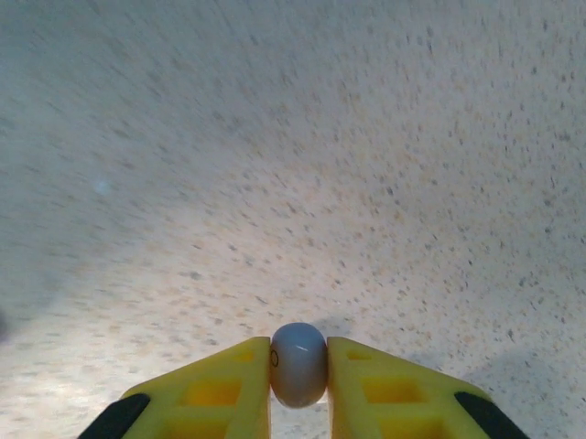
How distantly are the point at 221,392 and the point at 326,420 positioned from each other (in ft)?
0.504

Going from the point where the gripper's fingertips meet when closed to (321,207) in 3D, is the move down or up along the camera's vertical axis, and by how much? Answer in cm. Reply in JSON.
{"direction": "up", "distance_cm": 4.4}

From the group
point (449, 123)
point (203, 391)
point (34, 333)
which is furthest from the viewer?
point (449, 123)

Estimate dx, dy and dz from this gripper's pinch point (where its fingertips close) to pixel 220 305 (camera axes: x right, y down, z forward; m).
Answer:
(-0.043, 0.011, 0.108)

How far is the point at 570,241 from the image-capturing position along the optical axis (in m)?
0.220

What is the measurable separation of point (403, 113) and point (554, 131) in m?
0.099

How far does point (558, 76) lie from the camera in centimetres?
22.8

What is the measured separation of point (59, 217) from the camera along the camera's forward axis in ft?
0.652

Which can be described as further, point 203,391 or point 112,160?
point 112,160

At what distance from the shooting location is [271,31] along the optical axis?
0.216 meters

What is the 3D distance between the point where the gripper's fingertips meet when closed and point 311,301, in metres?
0.113

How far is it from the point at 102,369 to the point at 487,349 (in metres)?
0.220

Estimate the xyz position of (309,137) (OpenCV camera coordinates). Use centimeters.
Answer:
(0.9, -5.1, 21.3)

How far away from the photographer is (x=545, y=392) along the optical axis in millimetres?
211

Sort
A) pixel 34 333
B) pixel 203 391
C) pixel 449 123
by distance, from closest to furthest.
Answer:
pixel 203 391 < pixel 34 333 < pixel 449 123

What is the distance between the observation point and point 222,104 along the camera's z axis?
21.0 cm

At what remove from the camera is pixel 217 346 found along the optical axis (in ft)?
0.653

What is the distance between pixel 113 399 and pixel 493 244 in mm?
236

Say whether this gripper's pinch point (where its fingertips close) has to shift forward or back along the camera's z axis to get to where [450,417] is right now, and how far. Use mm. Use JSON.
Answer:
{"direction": "back", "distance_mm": 37}

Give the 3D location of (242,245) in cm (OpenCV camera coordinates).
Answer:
(-3.0, 1.3, 20.5)

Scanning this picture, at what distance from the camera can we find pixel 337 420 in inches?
2.77

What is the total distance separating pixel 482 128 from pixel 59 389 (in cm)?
28.8

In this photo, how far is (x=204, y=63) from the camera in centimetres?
21.2

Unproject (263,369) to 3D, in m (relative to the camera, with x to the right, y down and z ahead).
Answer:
(-0.006, 0.030, 0.072)

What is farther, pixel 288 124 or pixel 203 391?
pixel 288 124

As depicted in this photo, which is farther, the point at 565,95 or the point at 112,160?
the point at 565,95

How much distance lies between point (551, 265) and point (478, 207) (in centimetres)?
5.8
